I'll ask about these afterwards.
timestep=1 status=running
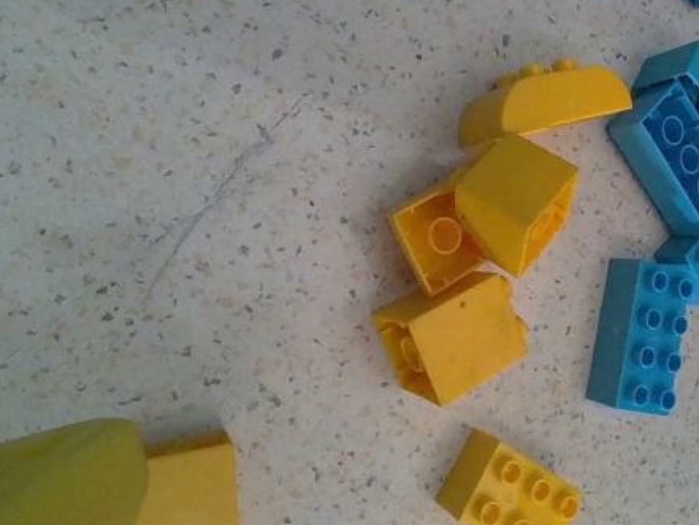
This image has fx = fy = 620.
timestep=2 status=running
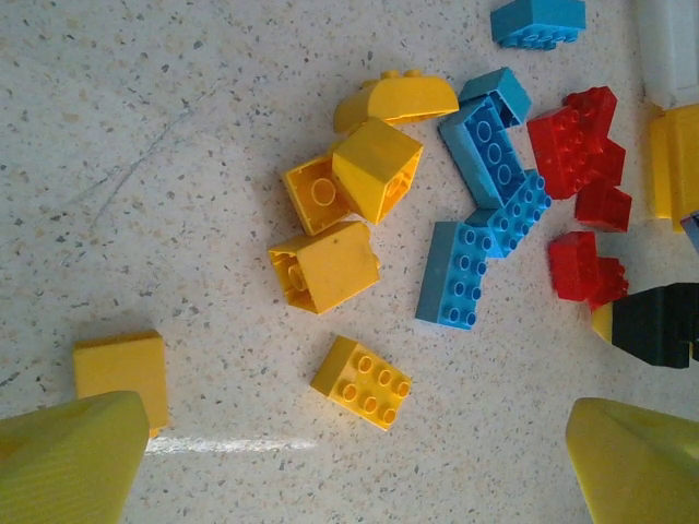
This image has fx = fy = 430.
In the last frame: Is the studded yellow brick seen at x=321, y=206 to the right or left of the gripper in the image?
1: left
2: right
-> 1: left
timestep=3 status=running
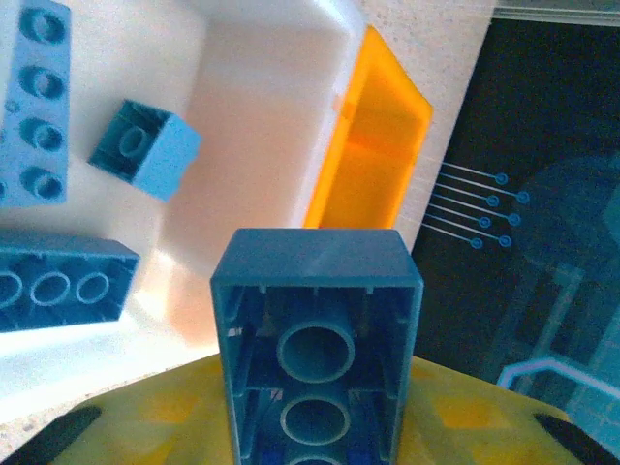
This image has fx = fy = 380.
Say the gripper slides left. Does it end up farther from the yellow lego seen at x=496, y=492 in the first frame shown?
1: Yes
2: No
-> 1: Yes
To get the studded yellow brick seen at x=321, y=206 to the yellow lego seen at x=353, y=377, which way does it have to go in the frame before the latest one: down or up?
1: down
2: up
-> 1: down
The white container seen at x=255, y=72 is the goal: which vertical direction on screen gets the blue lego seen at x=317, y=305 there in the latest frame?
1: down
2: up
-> 2: up
